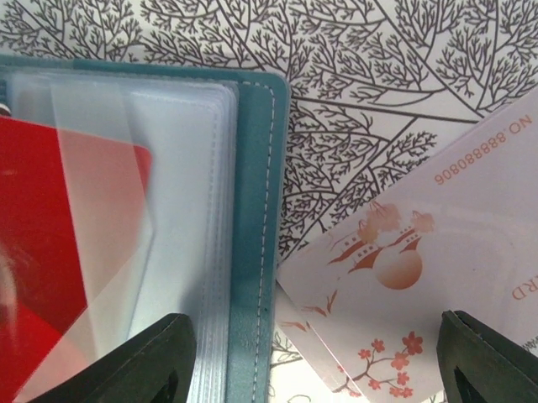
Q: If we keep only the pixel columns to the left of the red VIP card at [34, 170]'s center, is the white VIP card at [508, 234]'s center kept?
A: no
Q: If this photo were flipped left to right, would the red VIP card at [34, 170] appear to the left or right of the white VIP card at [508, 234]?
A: right
